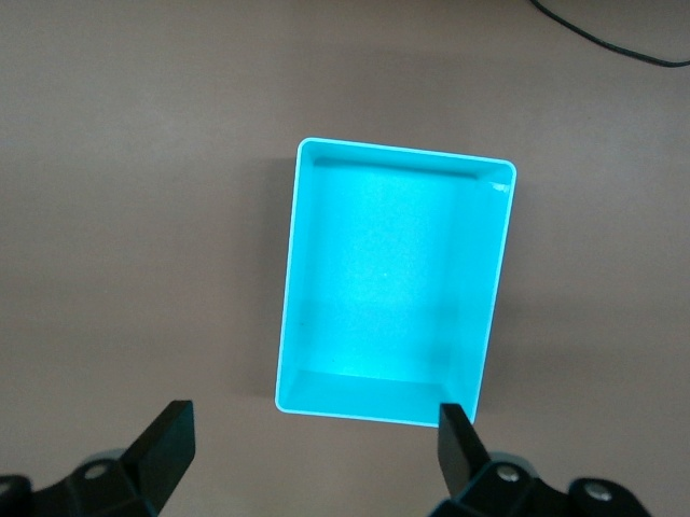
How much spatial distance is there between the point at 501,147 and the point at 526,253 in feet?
0.48

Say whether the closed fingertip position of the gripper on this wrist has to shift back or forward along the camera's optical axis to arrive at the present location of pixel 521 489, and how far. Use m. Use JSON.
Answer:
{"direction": "back", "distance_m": 0.066}

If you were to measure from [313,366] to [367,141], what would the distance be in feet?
1.04

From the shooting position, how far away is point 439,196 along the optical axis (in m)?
0.55

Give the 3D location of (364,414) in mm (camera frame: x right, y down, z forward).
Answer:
(21, 184, 496)

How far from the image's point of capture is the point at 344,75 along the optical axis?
0.53 meters

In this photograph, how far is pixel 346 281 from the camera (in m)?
0.57

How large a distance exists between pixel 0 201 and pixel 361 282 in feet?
1.62

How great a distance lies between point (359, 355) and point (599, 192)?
0.39 metres

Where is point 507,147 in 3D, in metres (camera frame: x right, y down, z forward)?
(0.208, -0.148, 0.542)

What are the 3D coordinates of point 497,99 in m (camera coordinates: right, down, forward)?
(0.193, -0.207, 0.533)

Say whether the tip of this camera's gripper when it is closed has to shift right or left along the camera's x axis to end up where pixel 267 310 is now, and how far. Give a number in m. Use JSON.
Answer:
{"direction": "left", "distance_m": 0.099}

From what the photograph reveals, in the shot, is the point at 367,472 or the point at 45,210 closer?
the point at 45,210

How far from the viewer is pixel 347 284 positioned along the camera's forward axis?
0.57m

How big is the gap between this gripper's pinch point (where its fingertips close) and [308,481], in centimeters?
52.7

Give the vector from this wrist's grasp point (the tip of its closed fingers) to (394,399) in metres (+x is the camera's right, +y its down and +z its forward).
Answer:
(0.071, 0.120, 0.373)

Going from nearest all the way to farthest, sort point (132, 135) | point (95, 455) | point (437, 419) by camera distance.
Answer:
point (437, 419) → point (132, 135) → point (95, 455)

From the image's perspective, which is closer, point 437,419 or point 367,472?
point 437,419

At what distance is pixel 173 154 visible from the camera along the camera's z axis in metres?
0.54

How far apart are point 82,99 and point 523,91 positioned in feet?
1.86

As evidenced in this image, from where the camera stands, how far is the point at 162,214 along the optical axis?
554 millimetres

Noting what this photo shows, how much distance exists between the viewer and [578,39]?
523mm

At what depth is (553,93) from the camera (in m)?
0.53

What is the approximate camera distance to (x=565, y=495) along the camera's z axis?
10.2 cm

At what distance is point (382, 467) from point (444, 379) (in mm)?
165

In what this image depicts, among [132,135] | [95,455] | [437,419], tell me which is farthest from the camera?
[95,455]

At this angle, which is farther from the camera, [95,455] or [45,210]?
[95,455]
